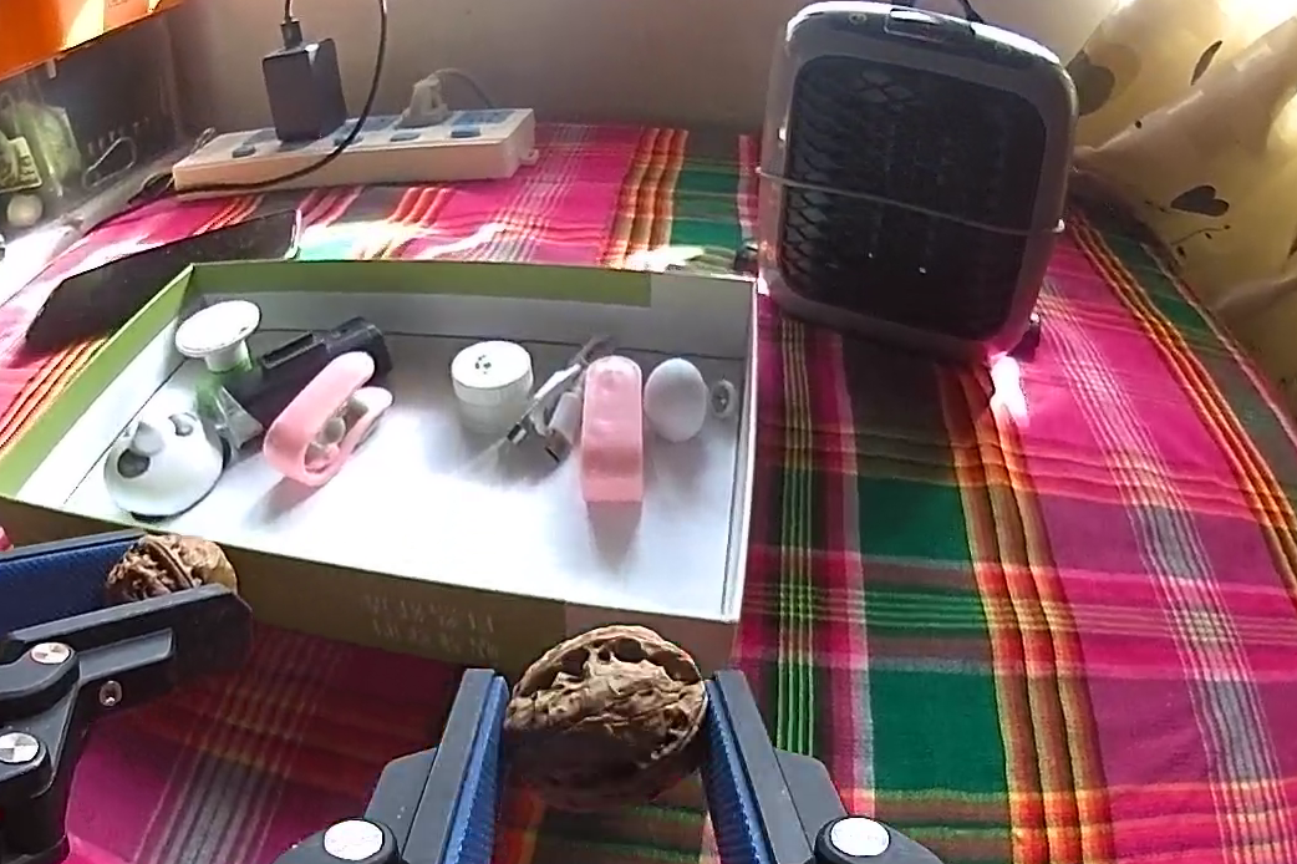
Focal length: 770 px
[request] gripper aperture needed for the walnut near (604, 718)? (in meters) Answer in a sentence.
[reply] The span of the walnut near (604, 718) from edge to edge is 0.029 m.
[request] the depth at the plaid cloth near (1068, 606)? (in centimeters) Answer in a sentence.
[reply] From where the picture was taken, the plaid cloth near (1068, 606) is about 19.7 cm away.
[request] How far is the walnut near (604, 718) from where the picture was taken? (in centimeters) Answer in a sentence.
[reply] The distance from the camera to the walnut near (604, 718) is 10.4 cm.
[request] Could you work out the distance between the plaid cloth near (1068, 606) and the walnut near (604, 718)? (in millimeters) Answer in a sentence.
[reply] The straight-line distance between the plaid cloth near (1068, 606) and the walnut near (604, 718) is 168 mm.
